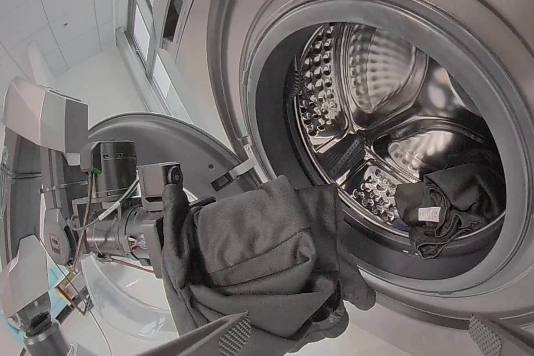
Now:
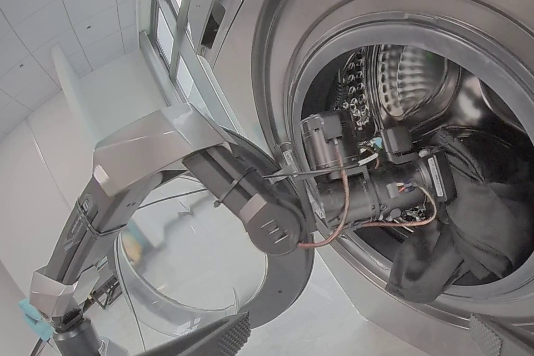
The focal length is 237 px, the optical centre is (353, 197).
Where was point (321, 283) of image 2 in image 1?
hidden
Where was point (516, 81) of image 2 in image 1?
[461, 49]
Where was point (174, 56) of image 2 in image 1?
[150, 52]
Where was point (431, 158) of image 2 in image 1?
moved
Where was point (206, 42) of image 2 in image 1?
[167, 35]
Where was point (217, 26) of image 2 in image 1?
[177, 17]
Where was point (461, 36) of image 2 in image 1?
[400, 5]
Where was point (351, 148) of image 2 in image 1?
moved
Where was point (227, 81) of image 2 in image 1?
[189, 74]
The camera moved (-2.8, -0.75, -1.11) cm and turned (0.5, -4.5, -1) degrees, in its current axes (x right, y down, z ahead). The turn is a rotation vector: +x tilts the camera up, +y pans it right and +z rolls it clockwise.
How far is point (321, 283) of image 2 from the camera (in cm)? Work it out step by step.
Same point in image 1: hidden, so can't triangulate
Estimated depth ≈ 85.4 cm
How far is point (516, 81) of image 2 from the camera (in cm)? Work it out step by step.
Same point in image 1: (461, 49)
Lens distortion: too large to triangulate
Estimated depth ≈ 10.8 cm
